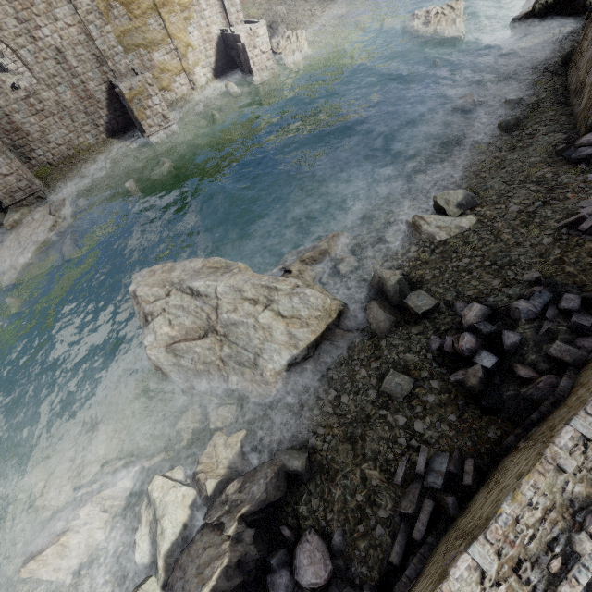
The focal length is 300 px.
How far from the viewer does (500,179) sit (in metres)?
10.5

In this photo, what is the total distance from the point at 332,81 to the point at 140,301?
21.1m

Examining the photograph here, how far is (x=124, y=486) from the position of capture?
8.66 metres

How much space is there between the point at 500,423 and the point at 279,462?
4.93 m

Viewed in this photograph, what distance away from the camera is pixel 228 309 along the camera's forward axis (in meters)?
8.95

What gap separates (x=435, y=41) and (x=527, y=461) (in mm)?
25912

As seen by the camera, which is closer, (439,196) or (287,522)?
(287,522)

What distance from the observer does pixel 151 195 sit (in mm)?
18797

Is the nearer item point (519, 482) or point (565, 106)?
point (519, 482)

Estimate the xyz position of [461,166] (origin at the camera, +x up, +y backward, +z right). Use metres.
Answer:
(5.30, -12.15, 6.78)

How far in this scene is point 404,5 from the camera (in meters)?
25.7

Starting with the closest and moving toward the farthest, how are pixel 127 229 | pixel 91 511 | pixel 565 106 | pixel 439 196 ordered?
pixel 91 511, pixel 439 196, pixel 565 106, pixel 127 229

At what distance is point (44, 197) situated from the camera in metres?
19.5

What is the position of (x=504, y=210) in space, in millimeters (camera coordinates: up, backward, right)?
(2696, -9328, 6573)

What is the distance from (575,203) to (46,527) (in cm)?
1781

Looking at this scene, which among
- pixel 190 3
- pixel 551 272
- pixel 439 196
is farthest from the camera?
pixel 190 3

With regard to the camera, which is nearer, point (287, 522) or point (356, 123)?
point (287, 522)

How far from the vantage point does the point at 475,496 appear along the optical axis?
512cm

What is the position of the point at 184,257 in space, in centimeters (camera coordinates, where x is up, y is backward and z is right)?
(202, -1557, -586)

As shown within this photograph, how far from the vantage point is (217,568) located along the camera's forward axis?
5.70 m

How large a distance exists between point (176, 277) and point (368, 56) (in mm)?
23161

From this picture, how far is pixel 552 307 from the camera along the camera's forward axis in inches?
260

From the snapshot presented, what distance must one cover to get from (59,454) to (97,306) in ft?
22.5
